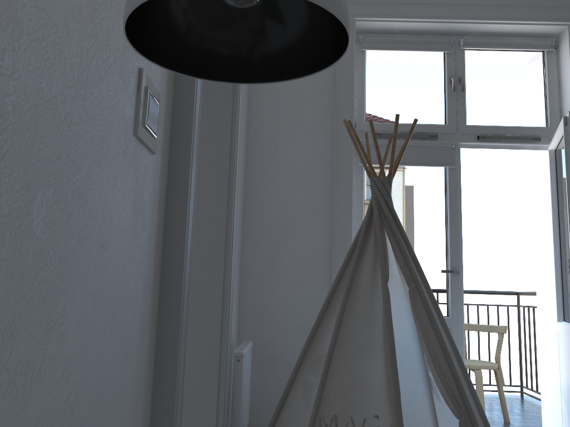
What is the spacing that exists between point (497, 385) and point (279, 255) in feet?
7.20

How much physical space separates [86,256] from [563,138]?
2664mm

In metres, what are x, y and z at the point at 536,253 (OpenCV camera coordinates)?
(1.64, 0.24, 3.22)

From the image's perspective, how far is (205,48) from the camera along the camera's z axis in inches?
20.9

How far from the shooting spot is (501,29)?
2984 mm

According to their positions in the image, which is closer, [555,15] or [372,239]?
[372,239]

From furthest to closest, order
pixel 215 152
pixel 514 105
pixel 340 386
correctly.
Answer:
pixel 514 105, pixel 215 152, pixel 340 386

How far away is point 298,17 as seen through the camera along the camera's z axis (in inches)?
20.2

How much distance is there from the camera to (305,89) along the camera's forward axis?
2.90 meters

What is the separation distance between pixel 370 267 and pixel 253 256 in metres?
0.91

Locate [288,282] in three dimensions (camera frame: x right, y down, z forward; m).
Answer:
(0.02, 0.36, 2.73)

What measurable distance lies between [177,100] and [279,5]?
0.68 m

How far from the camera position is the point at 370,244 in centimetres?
205

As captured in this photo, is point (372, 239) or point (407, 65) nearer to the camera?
point (372, 239)

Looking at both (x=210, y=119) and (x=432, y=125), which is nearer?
(x=210, y=119)

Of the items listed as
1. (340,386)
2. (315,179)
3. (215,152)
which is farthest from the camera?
(315,179)

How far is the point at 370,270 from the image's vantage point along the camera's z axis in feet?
6.59

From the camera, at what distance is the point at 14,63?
505 millimetres

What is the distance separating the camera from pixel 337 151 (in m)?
2.80

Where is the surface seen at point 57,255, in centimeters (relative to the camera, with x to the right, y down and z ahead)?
(-28, 5, 61)

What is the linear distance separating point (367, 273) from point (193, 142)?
3.56 feet

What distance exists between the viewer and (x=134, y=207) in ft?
2.95

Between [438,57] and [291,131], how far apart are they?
106 cm
